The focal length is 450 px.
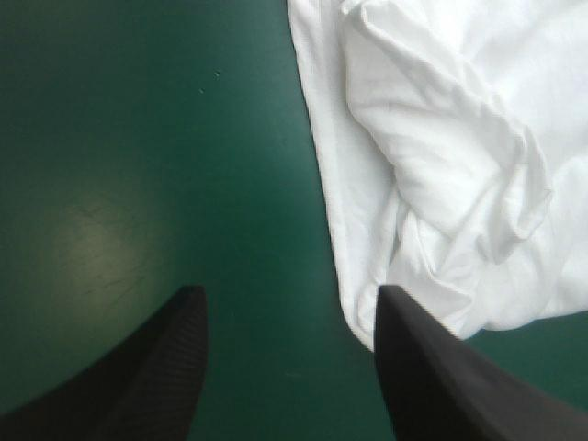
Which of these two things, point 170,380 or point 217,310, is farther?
point 217,310

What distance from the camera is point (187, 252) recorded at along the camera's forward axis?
271 mm

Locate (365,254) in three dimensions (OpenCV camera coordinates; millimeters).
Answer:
(44, 34, 267)

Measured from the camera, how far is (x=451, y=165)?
0.807 ft

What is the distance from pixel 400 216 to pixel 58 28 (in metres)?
0.23

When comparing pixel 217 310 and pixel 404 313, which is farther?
pixel 217 310

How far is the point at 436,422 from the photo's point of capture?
7.7cm

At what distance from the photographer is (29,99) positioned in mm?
268

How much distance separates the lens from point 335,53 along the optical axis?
10.45 inches

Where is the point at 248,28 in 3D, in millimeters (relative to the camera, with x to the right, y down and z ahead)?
(-24, -99, 266)

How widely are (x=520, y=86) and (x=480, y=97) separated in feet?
0.17

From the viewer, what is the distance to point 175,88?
0.879 feet

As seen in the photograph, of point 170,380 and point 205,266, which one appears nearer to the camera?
point 170,380

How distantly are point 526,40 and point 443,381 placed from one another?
24.9cm

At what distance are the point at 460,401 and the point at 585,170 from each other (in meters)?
0.25

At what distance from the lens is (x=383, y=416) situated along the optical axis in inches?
10.82

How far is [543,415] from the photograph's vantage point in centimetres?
6.4
